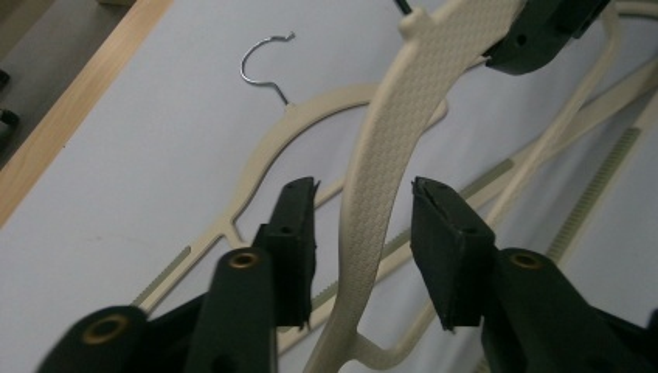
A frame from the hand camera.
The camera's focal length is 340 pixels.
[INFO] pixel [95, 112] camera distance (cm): 29.3
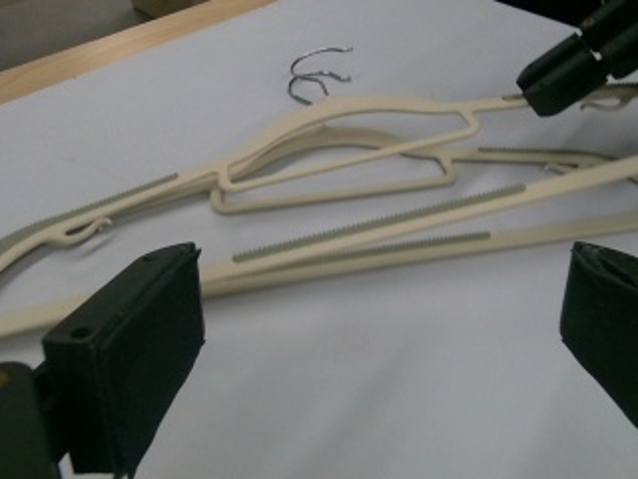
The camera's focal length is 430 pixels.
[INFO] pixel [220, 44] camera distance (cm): 38.9
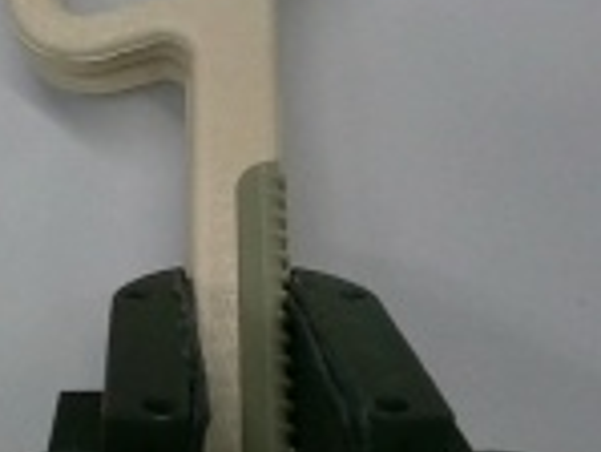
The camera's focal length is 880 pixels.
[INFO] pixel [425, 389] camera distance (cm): 7.4
